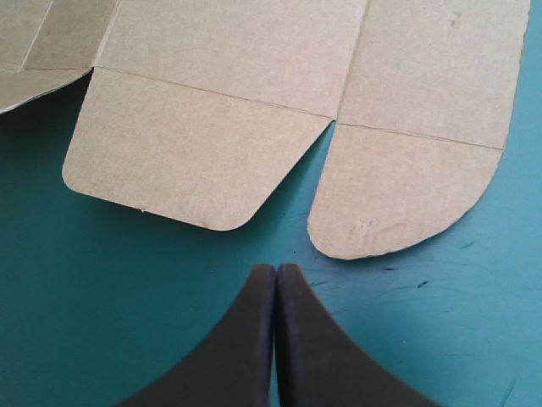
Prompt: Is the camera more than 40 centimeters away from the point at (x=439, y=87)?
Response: Nope

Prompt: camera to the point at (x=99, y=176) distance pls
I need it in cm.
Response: 26.5

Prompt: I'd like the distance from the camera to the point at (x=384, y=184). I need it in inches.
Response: 9.8

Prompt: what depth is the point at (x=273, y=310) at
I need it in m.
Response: 0.099

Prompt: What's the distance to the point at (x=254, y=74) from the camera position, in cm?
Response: 29.6

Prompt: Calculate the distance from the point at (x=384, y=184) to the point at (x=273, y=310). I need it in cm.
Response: 16.6

